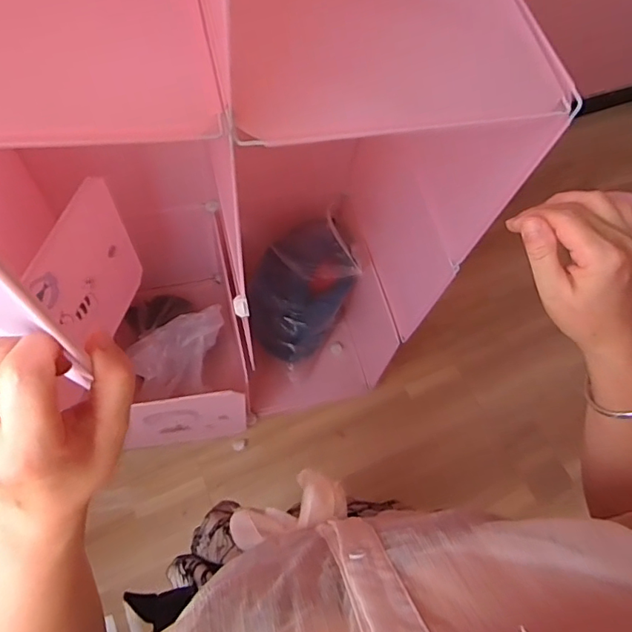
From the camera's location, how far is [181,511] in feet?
4.268

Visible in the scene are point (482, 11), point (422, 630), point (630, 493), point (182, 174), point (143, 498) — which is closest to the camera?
point (422, 630)

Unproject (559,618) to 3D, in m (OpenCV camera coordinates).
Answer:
(0.115, 0.143, 0.235)

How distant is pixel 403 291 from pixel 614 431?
747 millimetres

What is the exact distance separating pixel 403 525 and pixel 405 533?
19mm

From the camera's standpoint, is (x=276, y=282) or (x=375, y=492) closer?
(x=276, y=282)

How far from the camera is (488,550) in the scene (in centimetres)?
27.3

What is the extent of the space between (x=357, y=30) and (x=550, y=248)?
1.439 feet

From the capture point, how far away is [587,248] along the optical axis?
1.035 feet

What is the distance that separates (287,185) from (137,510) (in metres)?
0.938

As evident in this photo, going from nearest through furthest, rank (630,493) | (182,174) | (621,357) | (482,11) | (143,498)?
1. (621,357)
2. (630,493)
3. (482,11)
4. (182,174)
5. (143,498)

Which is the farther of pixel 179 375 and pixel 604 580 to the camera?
pixel 179 375

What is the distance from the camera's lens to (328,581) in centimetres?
27.8

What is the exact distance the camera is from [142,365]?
1.224m

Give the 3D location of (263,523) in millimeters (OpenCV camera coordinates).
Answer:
(-48, 189, 452)

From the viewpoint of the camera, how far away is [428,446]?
1.531 m

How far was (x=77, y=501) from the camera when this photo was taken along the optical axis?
0.247 metres

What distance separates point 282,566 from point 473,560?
0.364ft

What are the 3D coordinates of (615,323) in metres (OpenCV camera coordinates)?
(0.197, 0.005, 0.327)

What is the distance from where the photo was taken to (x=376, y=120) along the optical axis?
2.084 ft

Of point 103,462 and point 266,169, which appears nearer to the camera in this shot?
point 103,462

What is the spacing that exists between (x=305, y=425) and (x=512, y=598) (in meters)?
1.243

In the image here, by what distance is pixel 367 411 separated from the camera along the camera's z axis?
1.526 m
